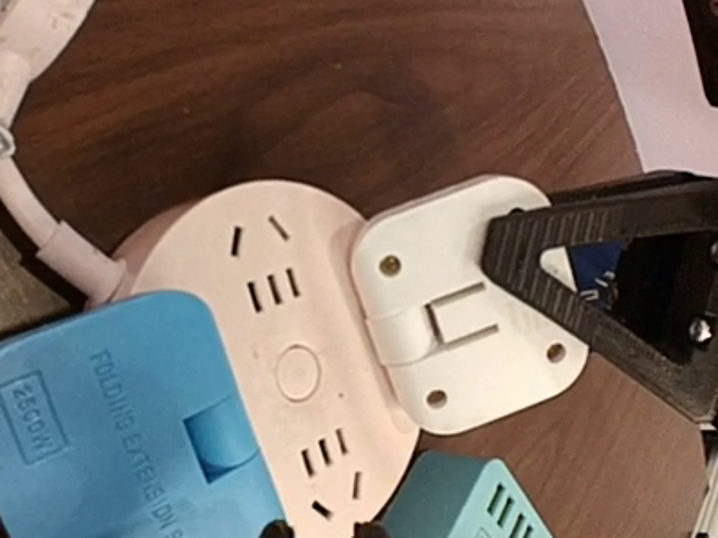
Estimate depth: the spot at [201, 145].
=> 173 mm
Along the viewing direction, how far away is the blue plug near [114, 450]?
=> 101 mm
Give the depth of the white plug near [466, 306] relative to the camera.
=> 159 mm
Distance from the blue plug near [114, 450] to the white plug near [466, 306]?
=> 96 mm
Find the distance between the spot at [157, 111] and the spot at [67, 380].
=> 93 mm
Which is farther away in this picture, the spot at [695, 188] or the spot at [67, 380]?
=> The spot at [695, 188]
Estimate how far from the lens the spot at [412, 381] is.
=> 164 mm
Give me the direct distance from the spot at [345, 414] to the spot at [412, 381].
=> 20 mm
